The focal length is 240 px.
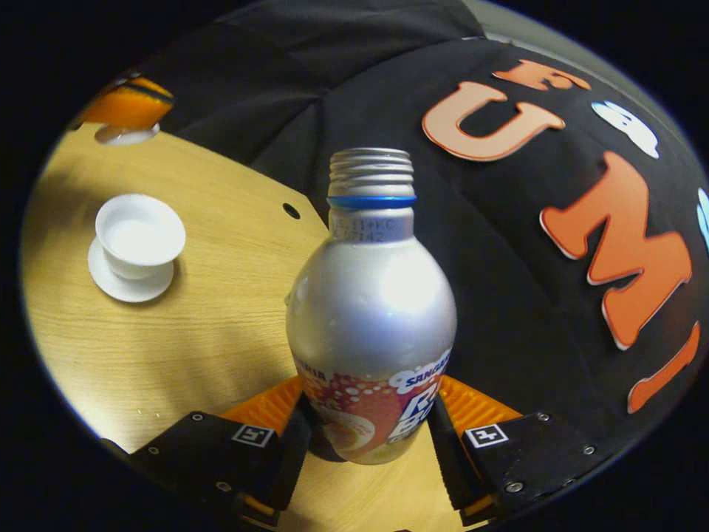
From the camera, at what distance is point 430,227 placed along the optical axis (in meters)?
0.44

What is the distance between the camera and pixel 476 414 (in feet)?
0.26

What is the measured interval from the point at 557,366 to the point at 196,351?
0.54 m

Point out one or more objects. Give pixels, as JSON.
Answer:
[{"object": "uncovered white teacup", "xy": [139, 235]}, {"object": "silver water bottle", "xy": [371, 310]}, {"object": "lid", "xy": [127, 134]}]

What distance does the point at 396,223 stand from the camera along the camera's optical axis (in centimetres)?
7.7

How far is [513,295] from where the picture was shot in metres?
0.34

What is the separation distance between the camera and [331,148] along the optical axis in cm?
55.1

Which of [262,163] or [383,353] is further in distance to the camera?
[262,163]

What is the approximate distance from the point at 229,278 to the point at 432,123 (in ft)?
1.77

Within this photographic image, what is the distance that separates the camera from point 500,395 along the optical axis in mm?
332

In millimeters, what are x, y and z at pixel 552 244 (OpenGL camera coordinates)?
(332, 45, -293)

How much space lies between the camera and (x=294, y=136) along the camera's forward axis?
21.51 inches

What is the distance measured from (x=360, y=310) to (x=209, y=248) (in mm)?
291

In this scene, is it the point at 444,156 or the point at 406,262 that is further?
the point at 444,156

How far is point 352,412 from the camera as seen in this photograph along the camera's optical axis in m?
0.08

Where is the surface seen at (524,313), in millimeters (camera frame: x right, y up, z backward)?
(292, -92, -323)

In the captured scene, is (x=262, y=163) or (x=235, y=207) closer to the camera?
(x=235, y=207)

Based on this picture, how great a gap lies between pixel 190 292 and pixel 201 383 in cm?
11.3
